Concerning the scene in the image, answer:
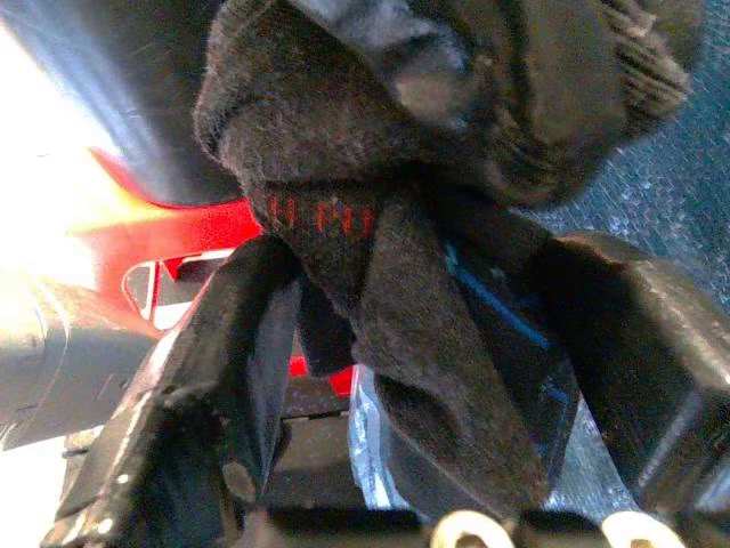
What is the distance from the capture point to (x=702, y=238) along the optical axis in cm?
14.0

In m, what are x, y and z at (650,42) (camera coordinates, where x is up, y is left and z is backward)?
(0.030, -0.038, -0.062)

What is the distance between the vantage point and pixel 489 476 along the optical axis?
7.7 cm

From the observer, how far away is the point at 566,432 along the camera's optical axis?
0.094m

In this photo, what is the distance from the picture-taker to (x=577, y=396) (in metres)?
0.092

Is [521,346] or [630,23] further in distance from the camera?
[521,346]

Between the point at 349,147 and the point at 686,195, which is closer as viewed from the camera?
the point at 349,147

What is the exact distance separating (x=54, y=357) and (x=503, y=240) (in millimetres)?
209

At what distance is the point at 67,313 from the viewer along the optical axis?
0.710 feet

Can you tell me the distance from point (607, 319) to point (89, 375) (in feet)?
0.779

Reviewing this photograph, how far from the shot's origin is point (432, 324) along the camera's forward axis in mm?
72

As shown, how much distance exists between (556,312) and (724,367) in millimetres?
34

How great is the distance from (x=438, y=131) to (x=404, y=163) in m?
0.013

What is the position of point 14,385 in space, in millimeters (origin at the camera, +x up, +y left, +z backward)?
(-51, 150, -194)

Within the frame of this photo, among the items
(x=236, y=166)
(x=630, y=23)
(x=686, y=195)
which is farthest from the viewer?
(x=686, y=195)

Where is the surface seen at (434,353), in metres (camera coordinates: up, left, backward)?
(-0.014, -0.011, -0.073)

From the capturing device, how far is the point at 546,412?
0.091 metres

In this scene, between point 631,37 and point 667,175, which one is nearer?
point 631,37

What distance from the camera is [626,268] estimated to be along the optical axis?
0.069 m

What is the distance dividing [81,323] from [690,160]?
0.839 feet

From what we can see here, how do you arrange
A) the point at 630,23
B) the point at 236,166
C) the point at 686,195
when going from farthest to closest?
the point at 686,195, the point at 236,166, the point at 630,23

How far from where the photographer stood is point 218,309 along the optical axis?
67mm
